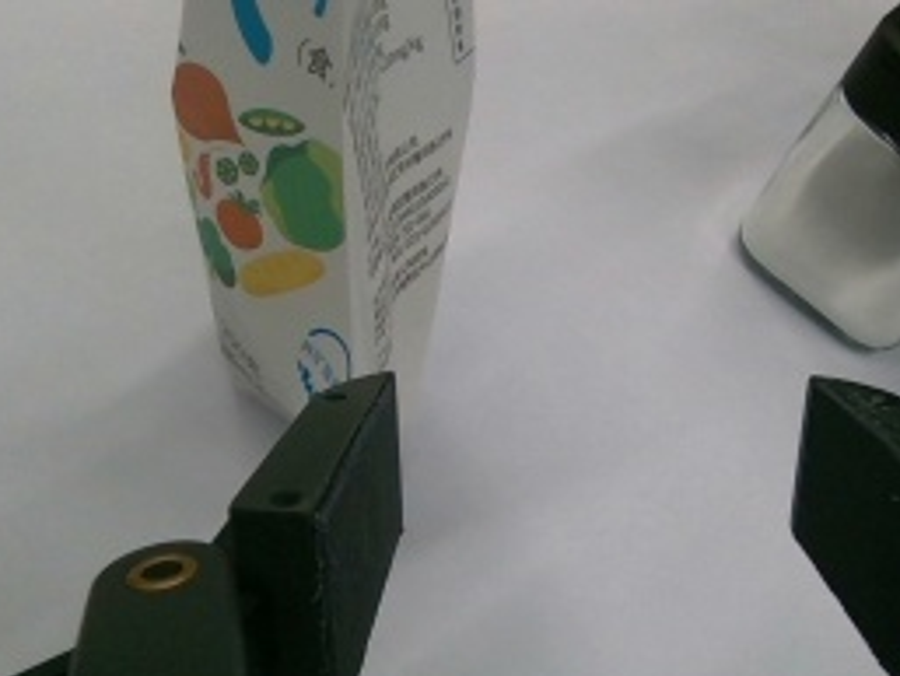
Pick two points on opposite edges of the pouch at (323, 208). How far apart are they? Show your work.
True size: about 5.1 cm
Edge pixels: (194, 208), (450, 208)
Size in pixels = 450 - 194 = 256 px
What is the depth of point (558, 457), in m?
0.20
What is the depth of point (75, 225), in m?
0.20
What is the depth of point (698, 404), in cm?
23.1
